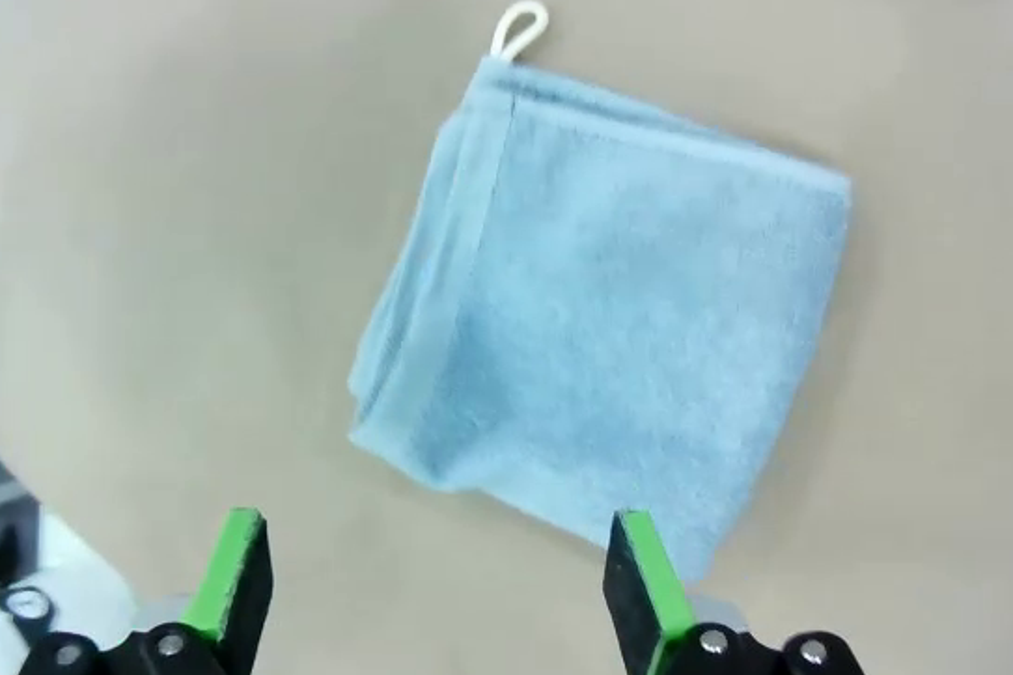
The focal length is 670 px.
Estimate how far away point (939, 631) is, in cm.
22.9
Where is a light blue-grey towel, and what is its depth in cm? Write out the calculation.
Pixel: (588, 344)
Endpoints: (527, 511), (671, 115)
Apparent span = √((671 - 527)² + (511 - 115)²) = 421 px
Physical span ≈ 17.7 cm
Depth = focal length · physical span / apparent span = 670 · 17.7 / 421 = 28.2 cm
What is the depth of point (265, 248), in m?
0.352
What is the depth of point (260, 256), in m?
0.354
